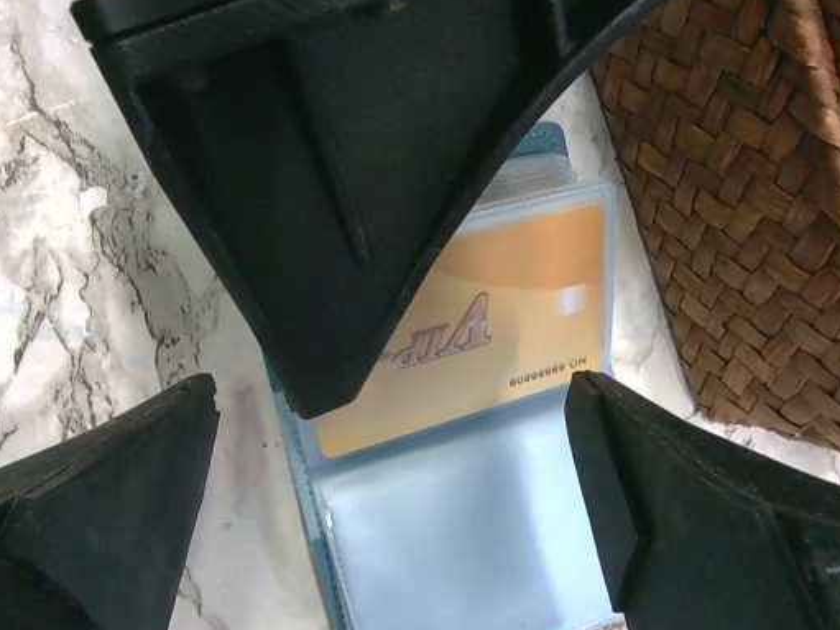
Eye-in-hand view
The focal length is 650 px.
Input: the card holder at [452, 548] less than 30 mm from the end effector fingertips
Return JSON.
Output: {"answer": false}
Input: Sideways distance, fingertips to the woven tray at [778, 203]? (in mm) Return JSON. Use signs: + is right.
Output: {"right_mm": 92}
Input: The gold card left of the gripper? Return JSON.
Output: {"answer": false}
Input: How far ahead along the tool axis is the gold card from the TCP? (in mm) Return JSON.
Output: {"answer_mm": 24}
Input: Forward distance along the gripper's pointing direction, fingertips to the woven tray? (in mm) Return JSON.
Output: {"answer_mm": 36}
